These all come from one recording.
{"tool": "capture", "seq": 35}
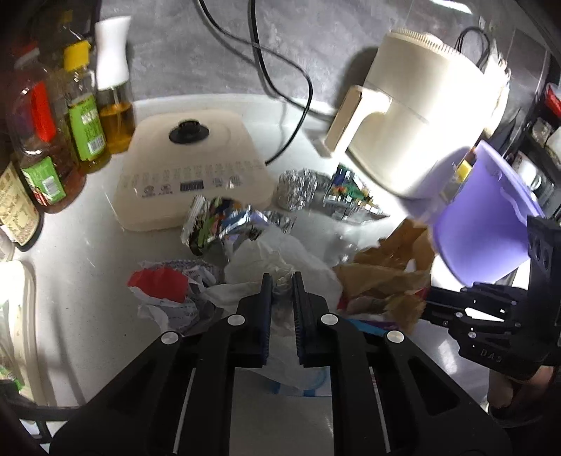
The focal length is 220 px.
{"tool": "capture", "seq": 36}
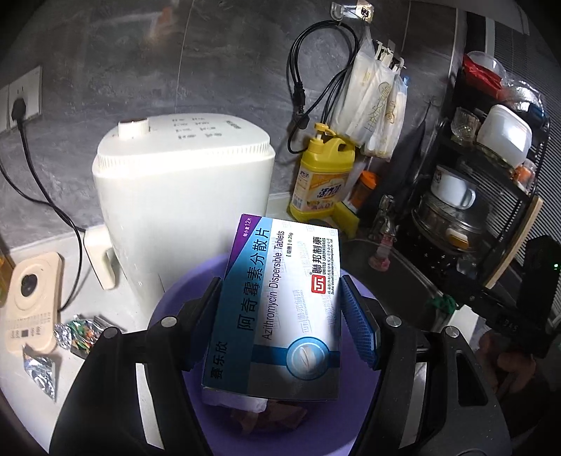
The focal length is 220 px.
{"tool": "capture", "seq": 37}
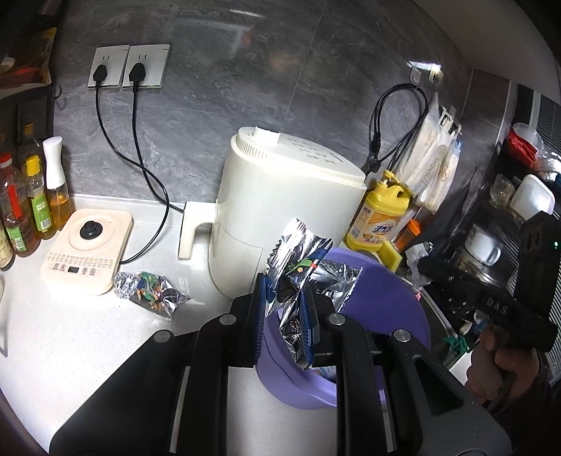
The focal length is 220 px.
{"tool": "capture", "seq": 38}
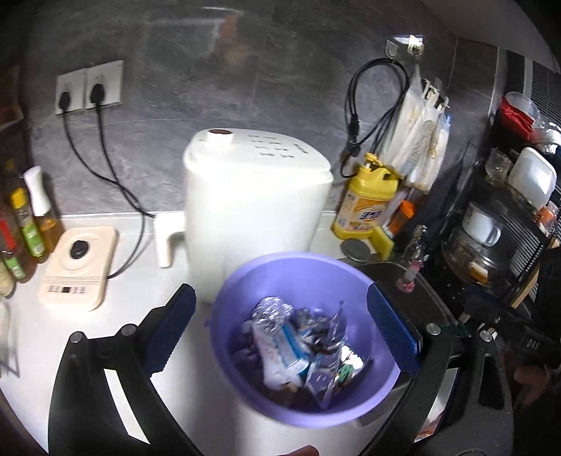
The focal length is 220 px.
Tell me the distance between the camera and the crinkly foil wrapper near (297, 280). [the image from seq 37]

Depth: 11.1 centimetres.

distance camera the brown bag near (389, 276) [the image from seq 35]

Approximately 12.9 centimetres.

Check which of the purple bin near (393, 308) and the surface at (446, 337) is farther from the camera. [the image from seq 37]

The surface at (446, 337) is more distant.

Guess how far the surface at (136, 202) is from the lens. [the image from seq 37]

Around 41.1 centimetres.

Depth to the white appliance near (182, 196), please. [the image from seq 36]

I'd say 16.5 centimetres.

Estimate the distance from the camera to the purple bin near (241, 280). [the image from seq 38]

I'd estimate 21.3 centimetres.

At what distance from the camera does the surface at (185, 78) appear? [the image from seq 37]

30.6 centimetres or so.

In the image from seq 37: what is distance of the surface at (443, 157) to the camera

Depth: 46.0 centimetres.

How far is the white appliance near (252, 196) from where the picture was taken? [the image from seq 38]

About 23.1 centimetres.

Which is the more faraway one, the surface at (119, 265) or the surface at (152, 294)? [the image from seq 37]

The surface at (119, 265) is further away.

